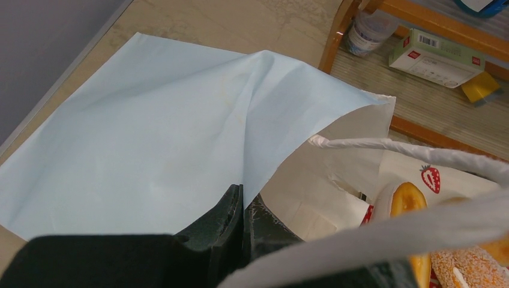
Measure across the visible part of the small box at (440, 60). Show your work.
Real size ≈ 11.9 cm
Endpoints: (397, 45), (477, 74)
Size in the image = √((477 - 397)² + (74 - 45)²) = 85 px
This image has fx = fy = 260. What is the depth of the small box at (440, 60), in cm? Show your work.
Depth = focal length · real size / size in the image = 260 · 11.9 / 85 = 36.4 cm
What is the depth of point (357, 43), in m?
0.385
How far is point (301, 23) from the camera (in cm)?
43.0
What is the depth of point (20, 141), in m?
0.324
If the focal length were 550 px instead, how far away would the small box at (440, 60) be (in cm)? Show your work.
Depth = focal length · real size / size in the image = 550 · 11.9 / 85 = 77.0 cm
